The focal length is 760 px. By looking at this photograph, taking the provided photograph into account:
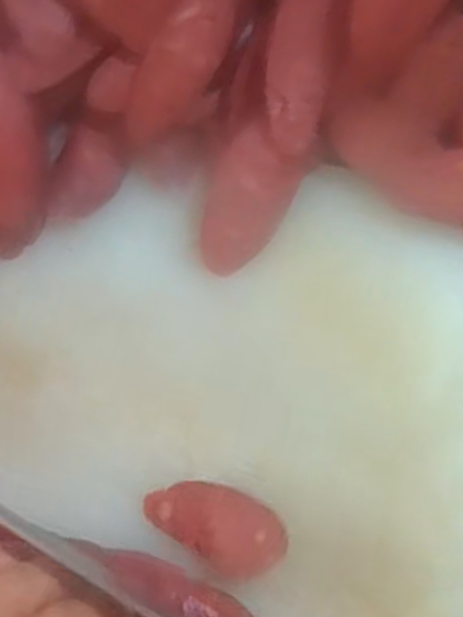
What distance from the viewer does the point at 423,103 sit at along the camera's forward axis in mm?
404

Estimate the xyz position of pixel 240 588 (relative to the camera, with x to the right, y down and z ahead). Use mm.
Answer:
(4, 132, 343)

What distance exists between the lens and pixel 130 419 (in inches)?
14.86

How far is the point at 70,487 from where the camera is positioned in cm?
35.8

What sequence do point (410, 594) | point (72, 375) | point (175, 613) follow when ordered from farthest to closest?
point (72, 375) > point (410, 594) > point (175, 613)

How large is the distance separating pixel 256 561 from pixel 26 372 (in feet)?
0.495

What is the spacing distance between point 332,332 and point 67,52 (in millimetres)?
196

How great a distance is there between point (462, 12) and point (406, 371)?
178 mm

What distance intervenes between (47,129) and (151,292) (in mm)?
103

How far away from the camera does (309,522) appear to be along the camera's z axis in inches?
13.97

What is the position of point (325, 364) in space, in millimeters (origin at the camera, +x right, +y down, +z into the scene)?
(48, 29, 383)

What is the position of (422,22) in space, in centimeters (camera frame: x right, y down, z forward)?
(9.4, -13.9, 39.4)

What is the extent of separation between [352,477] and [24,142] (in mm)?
234

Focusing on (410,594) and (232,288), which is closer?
(410,594)

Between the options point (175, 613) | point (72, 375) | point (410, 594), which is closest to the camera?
point (175, 613)

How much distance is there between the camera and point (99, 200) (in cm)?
42.1

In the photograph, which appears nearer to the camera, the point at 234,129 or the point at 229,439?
the point at 229,439

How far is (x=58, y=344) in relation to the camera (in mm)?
392

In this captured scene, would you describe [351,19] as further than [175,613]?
Yes

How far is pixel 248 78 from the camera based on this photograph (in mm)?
407

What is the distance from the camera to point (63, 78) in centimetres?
40.7

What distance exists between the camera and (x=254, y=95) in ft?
1.322

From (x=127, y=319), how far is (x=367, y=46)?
0.182 metres
